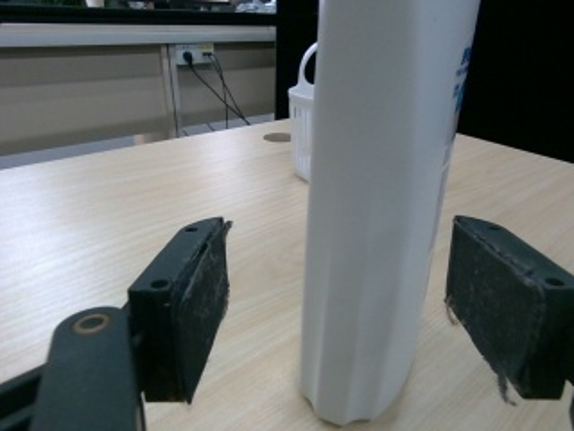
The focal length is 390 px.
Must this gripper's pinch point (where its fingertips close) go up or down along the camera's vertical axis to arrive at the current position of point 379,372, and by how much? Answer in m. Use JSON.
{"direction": "down", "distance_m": 0.060}

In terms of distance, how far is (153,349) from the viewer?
0.07 metres

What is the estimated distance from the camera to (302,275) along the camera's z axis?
274 mm

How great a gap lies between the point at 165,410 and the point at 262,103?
5.908 feet

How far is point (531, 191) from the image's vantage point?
410 millimetres

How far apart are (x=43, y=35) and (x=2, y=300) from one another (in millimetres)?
1103

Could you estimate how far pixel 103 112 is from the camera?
1.44 meters

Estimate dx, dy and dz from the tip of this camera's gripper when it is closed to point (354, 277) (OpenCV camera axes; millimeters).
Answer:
(9, 17, 32)

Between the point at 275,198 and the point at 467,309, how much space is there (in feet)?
0.99

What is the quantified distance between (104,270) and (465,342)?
239 millimetres

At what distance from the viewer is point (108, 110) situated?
1.44m

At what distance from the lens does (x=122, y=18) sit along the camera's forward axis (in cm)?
85.2

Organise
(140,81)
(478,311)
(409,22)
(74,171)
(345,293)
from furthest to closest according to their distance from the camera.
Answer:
(140,81)
(74,171)
(345,293)
(409,22)
(478,311)

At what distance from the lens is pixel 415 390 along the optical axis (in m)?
0.19

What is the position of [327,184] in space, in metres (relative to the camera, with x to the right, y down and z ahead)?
(0.014, -0.011, 0.136)

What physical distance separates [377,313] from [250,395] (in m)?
0.08

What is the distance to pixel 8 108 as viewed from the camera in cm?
127.4

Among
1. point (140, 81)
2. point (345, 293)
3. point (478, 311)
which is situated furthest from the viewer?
point (140, 81)

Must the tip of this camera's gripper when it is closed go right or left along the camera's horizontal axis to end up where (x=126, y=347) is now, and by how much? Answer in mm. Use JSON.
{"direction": "left", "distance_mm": 41}

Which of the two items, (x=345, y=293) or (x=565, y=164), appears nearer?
(x=345, y=293)

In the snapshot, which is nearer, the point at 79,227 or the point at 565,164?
the point at 79,227

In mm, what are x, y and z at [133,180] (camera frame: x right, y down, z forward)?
(-161, -37, 416)

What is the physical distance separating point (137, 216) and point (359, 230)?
0.26 metres

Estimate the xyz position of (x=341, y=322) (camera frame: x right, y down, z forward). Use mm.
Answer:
(22, 42, 153)

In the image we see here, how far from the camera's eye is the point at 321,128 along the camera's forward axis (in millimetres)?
131

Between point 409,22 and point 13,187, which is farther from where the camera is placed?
point 13,187

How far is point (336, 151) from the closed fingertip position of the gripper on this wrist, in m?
0.03
